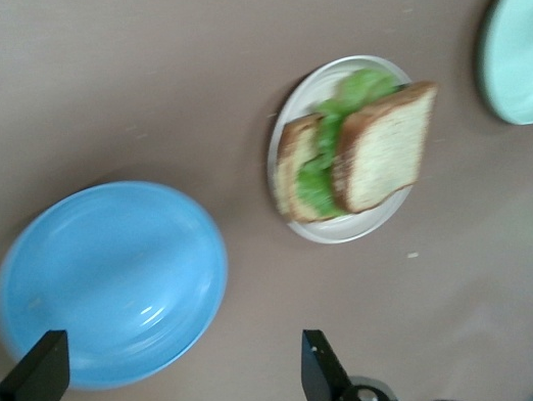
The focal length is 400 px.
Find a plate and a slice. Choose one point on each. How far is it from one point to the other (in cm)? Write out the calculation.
Plate: pixel (120, 266), depth ≈ 37.0 cm
Slice: pixel (379, 152), depth ≈ 38.3 cm
Offset across the image ≈ 27.0 cm
Depth offset = 38.3 - 37.0 = 1.3 cm
Straight-line distance = √(offset across the image² + depth offset²) = √(27.0² + 1.3²) = 27.0 cm
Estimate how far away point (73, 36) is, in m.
0.31
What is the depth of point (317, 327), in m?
0.50
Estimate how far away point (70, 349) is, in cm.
36.8
